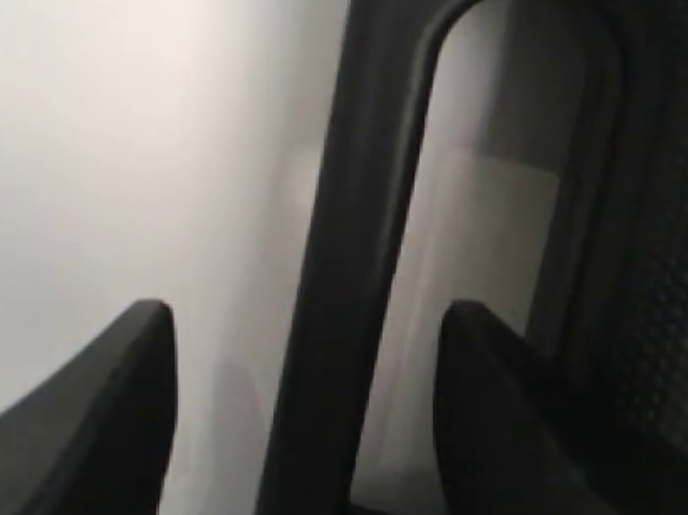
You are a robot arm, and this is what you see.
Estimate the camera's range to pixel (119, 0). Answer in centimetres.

The depth is 15.7 centimetres.

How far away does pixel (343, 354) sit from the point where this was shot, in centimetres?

About 12.7 centimetres from the camera.

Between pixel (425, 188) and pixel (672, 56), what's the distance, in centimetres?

roughly 6.4 centimetres

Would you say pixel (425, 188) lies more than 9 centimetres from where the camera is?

Yes

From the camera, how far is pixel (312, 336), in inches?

5.0 inches or so.

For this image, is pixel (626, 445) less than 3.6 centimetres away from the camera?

No

